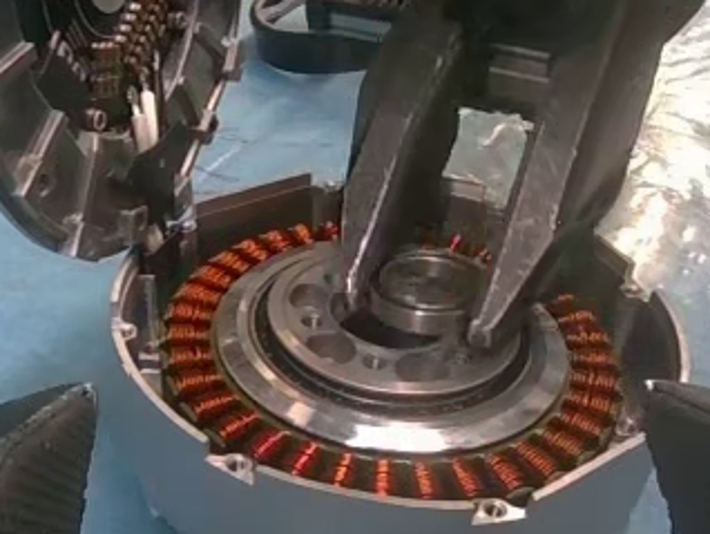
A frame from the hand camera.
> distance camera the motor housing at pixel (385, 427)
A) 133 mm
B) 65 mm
A) 133 mm
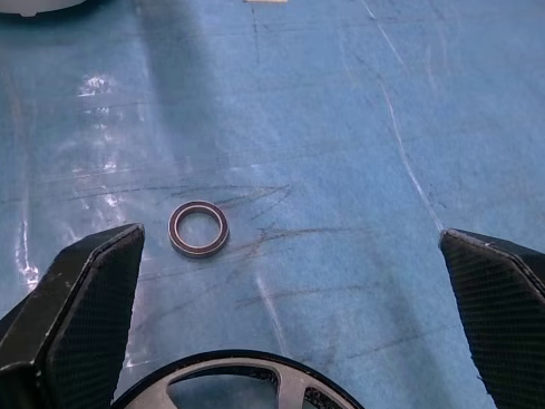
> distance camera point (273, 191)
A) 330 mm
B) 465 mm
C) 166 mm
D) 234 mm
C) 166 mm
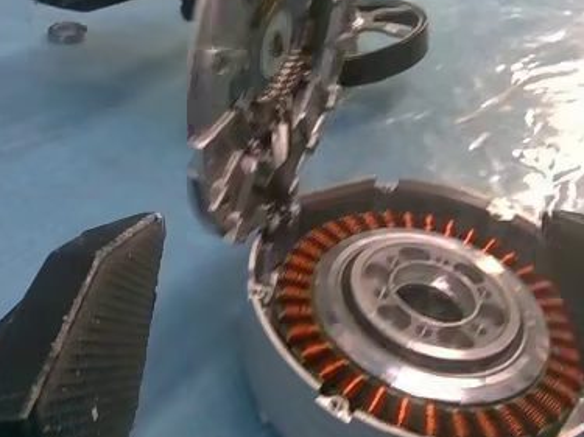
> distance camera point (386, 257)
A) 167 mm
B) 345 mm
A) 167 mm
